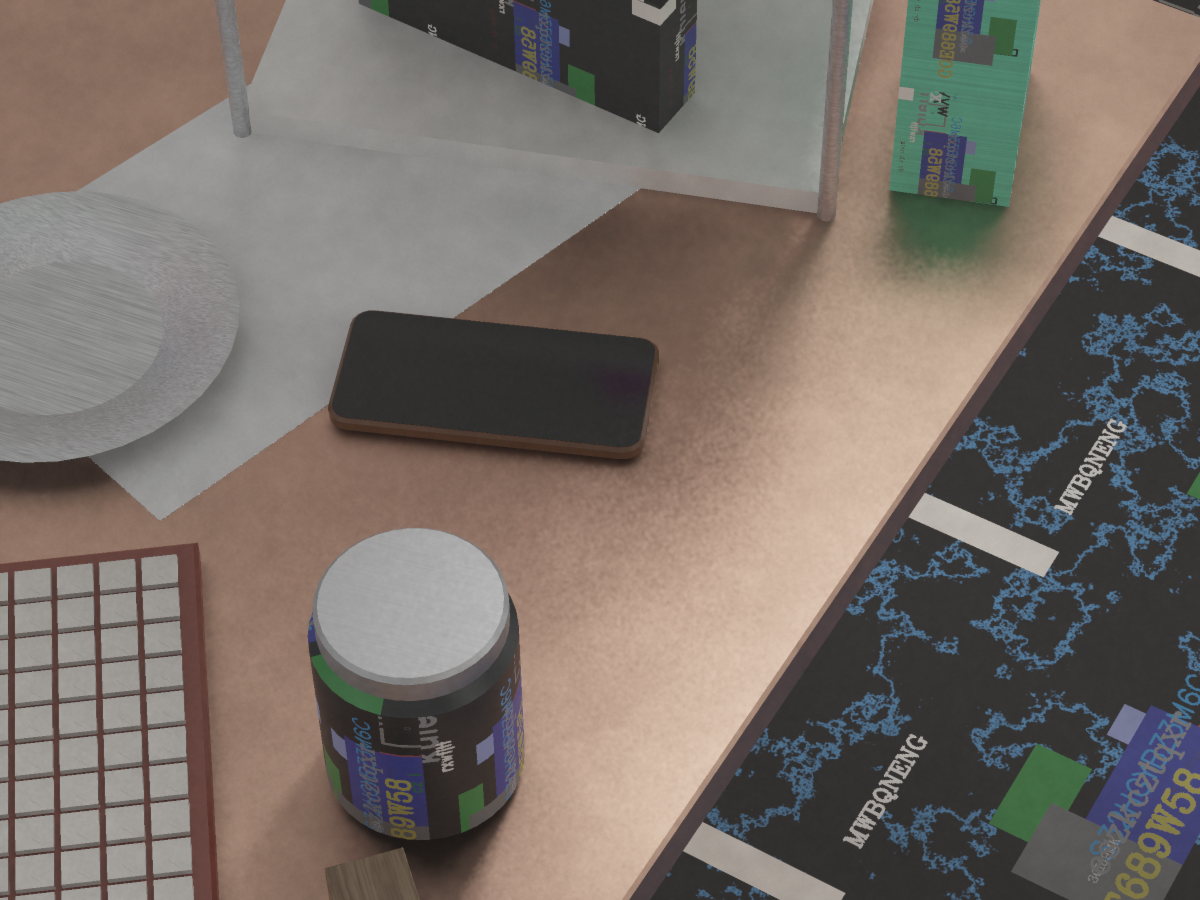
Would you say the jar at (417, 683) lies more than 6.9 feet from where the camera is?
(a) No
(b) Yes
a

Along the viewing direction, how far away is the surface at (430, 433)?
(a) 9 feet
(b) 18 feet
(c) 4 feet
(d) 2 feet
c

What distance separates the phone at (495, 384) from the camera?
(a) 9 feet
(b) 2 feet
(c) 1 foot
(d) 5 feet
d

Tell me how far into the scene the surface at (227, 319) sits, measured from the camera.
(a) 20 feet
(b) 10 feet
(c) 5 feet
c

